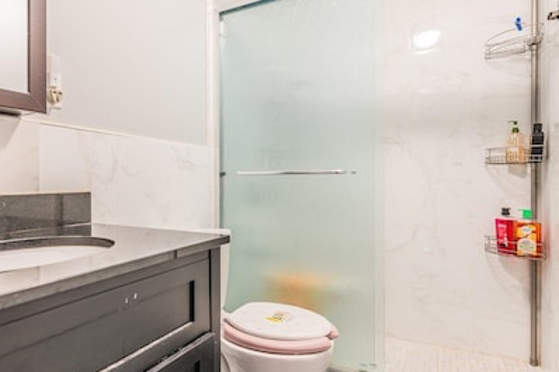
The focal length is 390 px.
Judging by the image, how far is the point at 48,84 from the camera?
1.01 m

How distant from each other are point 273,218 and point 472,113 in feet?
3.89

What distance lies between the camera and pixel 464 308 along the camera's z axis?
2173mm

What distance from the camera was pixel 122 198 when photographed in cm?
129

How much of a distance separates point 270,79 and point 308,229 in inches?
28.1

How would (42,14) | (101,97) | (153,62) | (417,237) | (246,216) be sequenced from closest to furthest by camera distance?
1. (42,14)
2. (101,97)
3. (153,62)
4. (246,216)
5. (417,237)

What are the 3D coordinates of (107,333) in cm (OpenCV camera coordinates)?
(-27, 23, 57)

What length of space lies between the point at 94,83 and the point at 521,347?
2271 millimetres

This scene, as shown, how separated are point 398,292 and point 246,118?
131 centimetres

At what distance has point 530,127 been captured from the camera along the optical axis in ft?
6.69

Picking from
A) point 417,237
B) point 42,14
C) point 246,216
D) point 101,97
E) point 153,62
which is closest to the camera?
point 42,14

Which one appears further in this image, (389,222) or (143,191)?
(389,222)

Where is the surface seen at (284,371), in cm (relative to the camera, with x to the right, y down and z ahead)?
(1, 60, 128)

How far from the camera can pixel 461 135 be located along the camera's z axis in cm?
217

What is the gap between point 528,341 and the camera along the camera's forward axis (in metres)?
2.06

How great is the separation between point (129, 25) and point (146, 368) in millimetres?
1205

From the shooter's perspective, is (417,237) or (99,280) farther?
(417,237)

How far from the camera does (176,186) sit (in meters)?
1.61

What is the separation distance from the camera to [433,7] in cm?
222

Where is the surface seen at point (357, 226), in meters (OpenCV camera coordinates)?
(0.31, 0.17, 1.67)

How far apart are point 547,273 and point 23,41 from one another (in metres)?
2.21

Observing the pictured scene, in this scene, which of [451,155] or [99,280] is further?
[451,155]

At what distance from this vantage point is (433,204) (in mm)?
2231
